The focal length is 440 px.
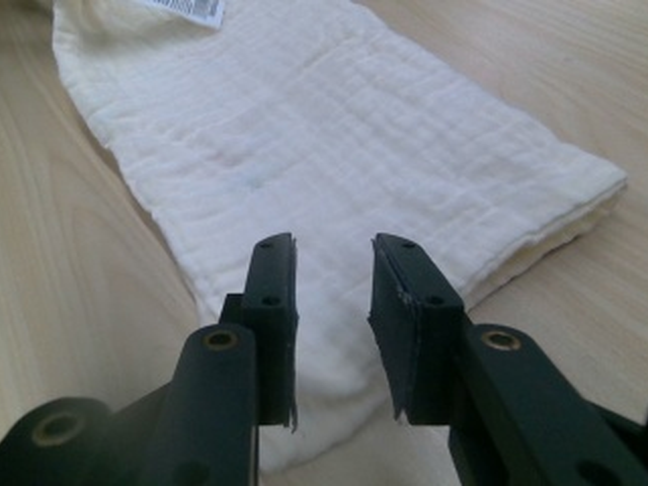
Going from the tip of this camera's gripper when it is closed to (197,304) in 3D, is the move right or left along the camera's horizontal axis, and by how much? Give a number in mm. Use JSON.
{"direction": "left", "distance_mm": 44}

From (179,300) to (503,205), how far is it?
4.46 inches

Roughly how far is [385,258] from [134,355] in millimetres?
98

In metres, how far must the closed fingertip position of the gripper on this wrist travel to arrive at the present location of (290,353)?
0.040

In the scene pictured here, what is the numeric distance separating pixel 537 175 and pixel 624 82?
7.3cm

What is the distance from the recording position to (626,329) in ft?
0.437

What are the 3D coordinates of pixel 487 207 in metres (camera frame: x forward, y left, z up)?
(0.145, -0.052, 0.011)

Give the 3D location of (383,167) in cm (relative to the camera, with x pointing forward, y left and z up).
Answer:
(17.2, -2.3, 2.9)

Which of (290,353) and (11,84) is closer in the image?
(290,353)

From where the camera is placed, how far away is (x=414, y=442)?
0.122 metres

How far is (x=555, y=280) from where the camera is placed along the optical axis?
5.65 inches

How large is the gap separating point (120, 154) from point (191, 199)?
43mm

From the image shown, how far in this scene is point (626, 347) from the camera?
5.13 inches

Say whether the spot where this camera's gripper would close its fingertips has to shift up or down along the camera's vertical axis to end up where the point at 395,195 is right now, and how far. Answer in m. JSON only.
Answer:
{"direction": "up", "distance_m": 0.026}

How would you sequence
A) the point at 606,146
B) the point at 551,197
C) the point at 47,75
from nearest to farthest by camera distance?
the point at 551,197
the point at 606,146
the point at 47,75

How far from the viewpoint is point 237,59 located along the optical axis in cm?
22.2

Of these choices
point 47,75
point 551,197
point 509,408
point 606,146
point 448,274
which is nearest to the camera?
point 509,408

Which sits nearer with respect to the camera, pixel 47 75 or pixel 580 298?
pixel 580 298

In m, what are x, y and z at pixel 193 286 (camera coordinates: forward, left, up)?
(0.147, 0.045, -0.015)

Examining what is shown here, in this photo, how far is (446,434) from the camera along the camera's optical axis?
12.2 centimetres

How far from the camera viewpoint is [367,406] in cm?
12.5

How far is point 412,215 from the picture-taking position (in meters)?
0.155

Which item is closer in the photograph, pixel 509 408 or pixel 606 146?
pixel 509 408

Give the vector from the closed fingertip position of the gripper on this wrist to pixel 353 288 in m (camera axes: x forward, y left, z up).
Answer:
(0.025, -0.008, -0.006)

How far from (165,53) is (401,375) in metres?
0.220

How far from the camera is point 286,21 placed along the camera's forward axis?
0.739 ft

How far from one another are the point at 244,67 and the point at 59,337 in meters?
0.149
